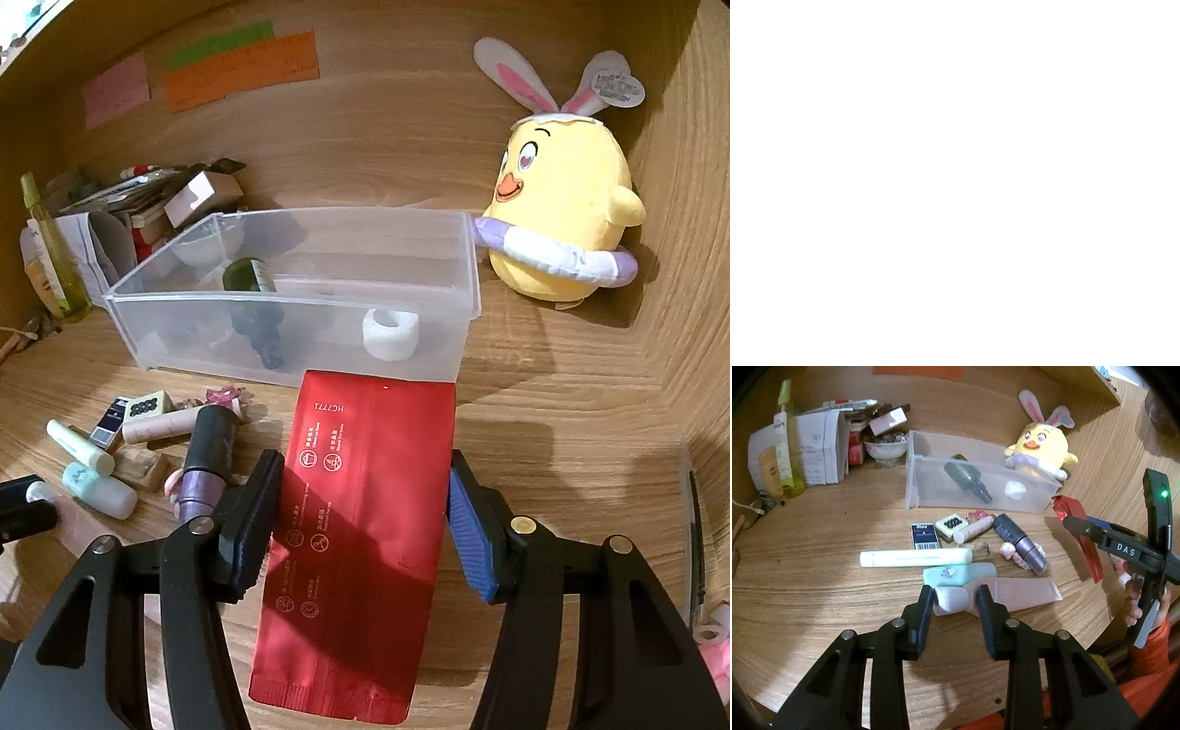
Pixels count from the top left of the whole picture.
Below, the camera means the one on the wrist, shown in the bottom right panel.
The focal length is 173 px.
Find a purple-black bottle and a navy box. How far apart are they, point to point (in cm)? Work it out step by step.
Purple-black bottle: at (1021, 542), depth ≈ 19.4 cm
Navy box: at (925, 535), depth ≈ 19.1 cm
Gap in the image plane ≈ 11.1 cm
Depth gap = 19.4 - 19.1 = 0.3 cm
Straight-line distance = √(gap in the image plane² + depth gap²) = √(11.1² + 0.3²) = 11.1 cm
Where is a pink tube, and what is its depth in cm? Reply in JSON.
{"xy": [1000, 594], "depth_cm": 13.9}
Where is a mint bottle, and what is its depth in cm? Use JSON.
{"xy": [958, 575], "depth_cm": 15.7}
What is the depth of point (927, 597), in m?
0.101
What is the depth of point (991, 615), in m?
0.085
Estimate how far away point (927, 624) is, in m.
0.084
